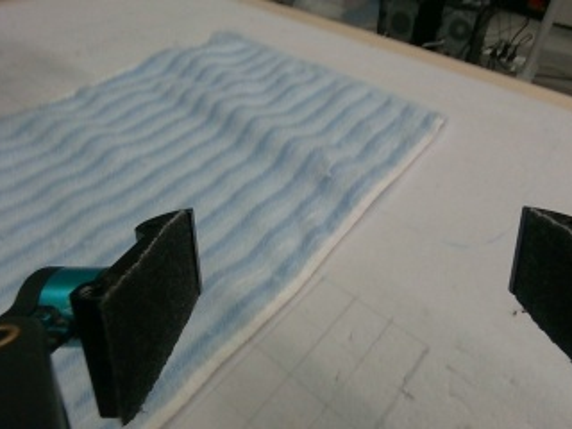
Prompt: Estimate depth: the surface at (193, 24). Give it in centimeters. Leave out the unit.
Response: 44.0

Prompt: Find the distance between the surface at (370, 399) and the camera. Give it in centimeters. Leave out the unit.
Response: 15.2

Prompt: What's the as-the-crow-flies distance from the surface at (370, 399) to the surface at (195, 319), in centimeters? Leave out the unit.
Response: 8.4

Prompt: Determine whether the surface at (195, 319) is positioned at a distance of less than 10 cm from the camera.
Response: no

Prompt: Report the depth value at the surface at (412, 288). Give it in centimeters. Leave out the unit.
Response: 18.8

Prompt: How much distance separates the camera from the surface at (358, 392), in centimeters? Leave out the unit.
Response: 15.5

